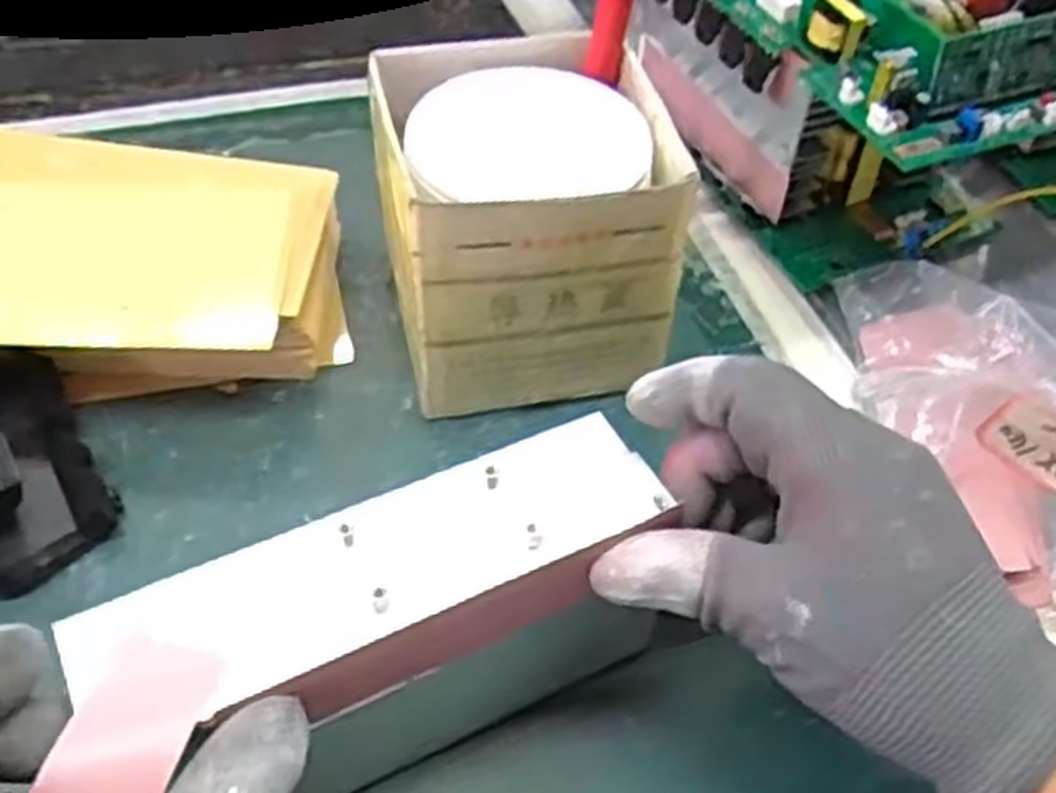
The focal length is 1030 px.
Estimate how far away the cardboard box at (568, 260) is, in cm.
43.1
